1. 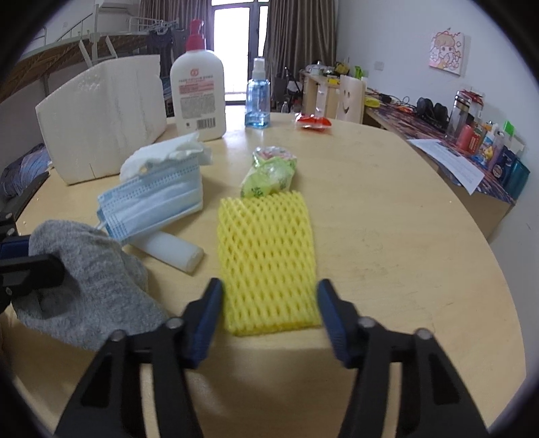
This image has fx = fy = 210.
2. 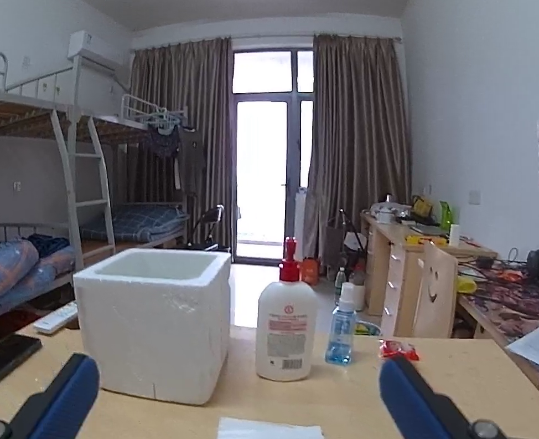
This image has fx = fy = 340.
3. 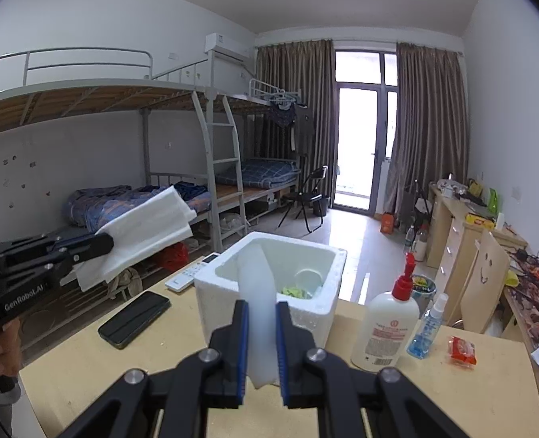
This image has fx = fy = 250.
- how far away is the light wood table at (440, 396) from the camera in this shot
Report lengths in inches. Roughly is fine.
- It's about 9 inches away.
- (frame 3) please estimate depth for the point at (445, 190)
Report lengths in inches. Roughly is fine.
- The camera is 79 inches from the point at (445, 190).
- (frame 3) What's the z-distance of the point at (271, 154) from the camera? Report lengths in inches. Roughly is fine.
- The point at (271, 154) sits about 155 inches away.
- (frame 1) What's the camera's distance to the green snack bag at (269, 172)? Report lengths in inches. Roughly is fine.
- I'd estimate 7 inches.
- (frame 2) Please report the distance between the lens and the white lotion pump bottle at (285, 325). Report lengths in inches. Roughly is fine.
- Roughly 17 inches from the viewpoint.
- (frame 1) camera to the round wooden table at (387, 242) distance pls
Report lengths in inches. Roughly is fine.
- I'd say 6 inches.
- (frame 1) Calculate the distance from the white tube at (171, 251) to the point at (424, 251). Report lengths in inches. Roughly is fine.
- Around 9 inches.
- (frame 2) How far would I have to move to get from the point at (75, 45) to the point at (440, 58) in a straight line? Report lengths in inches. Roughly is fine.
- approx 132 inches
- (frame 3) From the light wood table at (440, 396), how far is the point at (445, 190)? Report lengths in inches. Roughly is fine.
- Roughly 95 inches.
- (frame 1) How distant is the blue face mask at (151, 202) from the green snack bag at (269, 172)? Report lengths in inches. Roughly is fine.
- approx 4 inches
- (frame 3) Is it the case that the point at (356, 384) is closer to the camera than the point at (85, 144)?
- yes
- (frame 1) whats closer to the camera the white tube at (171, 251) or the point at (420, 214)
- The white tube at (171, 251).
